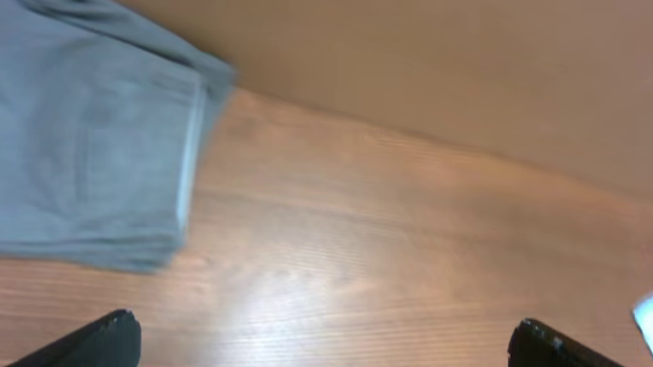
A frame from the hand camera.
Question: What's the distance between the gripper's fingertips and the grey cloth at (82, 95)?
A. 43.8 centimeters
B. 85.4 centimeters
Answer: A. 43.8 centimeters

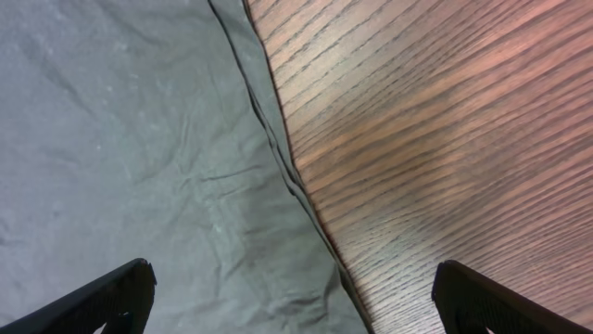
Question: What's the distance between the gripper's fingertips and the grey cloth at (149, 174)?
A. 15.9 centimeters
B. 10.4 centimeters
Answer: A. 15.9 centimeters

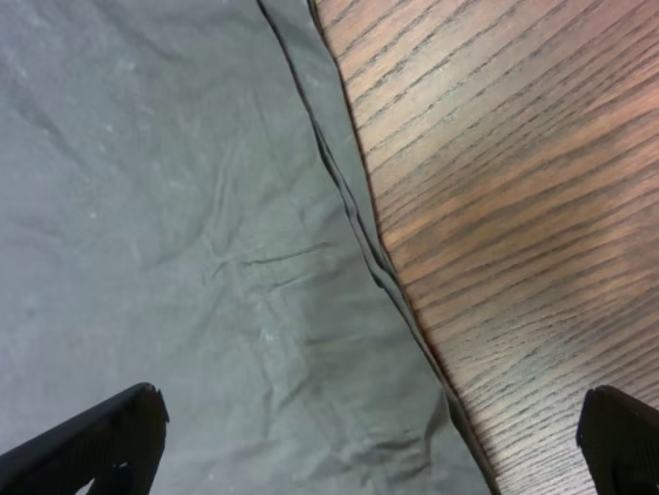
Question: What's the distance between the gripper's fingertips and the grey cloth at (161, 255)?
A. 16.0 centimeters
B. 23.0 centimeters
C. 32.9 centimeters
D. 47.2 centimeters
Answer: A. 16.0 centimeters

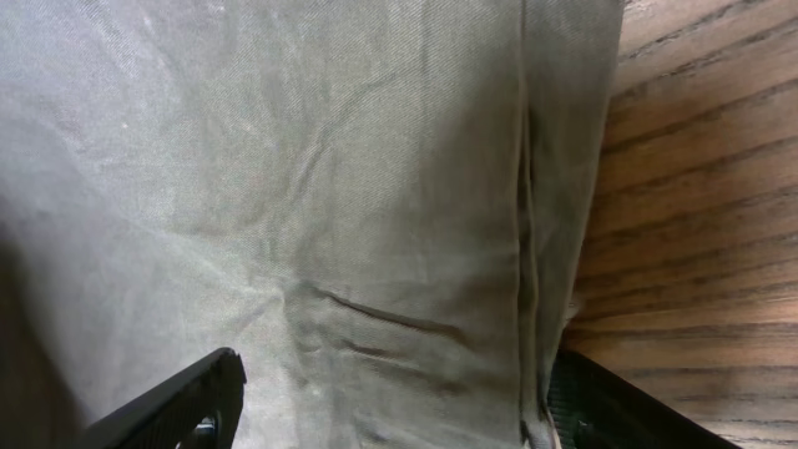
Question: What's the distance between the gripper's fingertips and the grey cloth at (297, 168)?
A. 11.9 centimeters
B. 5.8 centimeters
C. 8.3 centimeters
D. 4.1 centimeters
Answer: B. 5.8 centimeters

